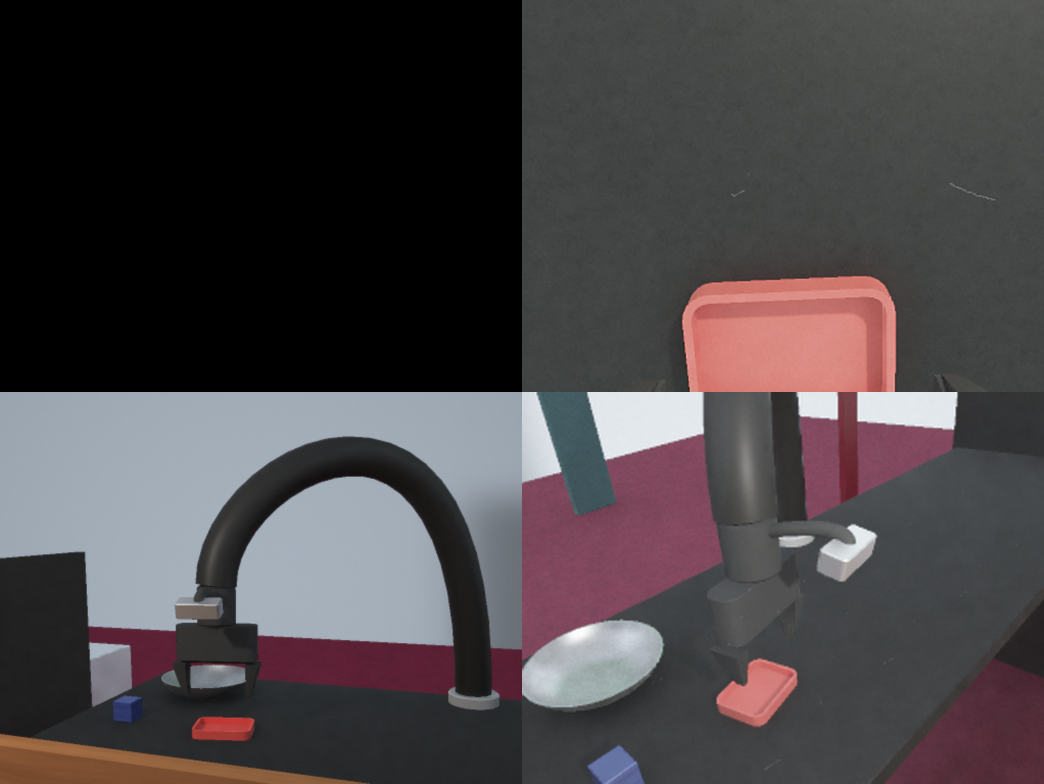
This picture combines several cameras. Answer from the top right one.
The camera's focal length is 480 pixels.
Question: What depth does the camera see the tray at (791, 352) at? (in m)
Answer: Roughly 0.231 metres.

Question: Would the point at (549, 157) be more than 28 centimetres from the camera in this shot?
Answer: No.

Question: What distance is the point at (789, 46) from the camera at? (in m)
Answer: Roughly 0.201 metres.

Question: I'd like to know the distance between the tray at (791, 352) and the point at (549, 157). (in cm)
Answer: Roughly 14.2 centimetres.

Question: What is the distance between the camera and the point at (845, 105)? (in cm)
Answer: Roughly 20.6 centimetres.

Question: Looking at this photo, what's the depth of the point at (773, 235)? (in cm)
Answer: Roughly 22.1 centimetres.

